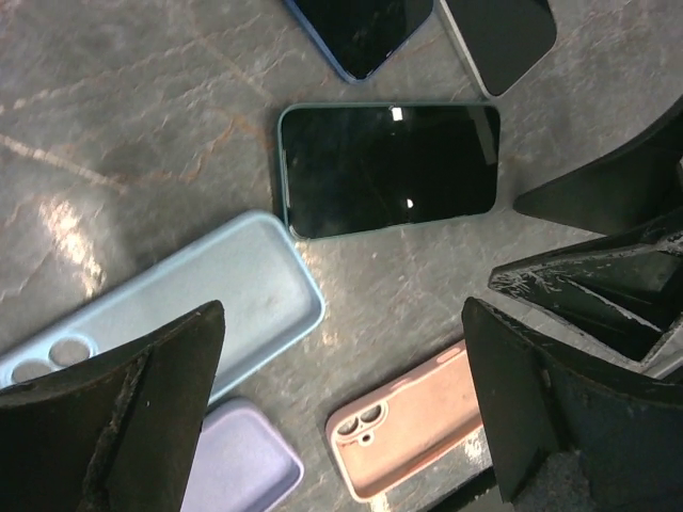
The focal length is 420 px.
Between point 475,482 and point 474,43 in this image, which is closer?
point 474,43

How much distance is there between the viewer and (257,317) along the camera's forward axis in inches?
9.11

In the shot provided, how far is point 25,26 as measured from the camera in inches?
6.47

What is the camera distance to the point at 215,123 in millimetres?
202

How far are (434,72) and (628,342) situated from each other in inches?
6.99

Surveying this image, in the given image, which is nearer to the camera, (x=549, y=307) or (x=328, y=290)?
(x=549, y=307)

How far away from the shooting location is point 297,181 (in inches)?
8.48

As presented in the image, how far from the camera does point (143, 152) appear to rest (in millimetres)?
192

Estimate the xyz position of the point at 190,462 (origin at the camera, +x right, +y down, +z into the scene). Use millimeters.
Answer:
(-44, 58, 117)

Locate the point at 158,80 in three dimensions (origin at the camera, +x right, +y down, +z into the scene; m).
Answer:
(-0.085, -0.080, 0.187)

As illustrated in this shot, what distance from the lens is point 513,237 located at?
0.303 m

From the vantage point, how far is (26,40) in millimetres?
165

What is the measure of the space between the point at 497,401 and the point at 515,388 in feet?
0.049

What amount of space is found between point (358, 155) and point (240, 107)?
65 mm

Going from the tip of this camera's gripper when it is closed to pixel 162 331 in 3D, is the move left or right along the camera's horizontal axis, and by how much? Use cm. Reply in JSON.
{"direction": "left", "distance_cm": 4.8}

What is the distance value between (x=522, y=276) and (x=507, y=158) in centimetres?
10.5

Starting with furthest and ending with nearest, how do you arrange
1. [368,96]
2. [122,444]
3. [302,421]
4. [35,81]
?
[302,421], [368,96], [35,81], [122,444]

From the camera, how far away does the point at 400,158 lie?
239 mm

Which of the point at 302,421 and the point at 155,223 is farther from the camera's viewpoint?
the point at 302,421

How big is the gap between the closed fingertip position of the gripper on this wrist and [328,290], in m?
0.100

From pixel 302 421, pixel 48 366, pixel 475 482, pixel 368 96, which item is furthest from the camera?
pixel 475 482

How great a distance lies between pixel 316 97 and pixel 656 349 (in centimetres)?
20.2

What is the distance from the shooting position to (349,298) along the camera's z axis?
0.840ft

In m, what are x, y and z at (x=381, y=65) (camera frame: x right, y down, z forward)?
(0.018, -0.103, 0.222)

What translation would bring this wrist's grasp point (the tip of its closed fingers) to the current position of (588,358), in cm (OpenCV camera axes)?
(5.5, 0.4, -5.7)

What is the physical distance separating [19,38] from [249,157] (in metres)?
0.100

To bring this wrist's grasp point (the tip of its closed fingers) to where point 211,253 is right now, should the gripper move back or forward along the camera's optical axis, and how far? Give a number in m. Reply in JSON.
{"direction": "forward", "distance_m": 0.064}
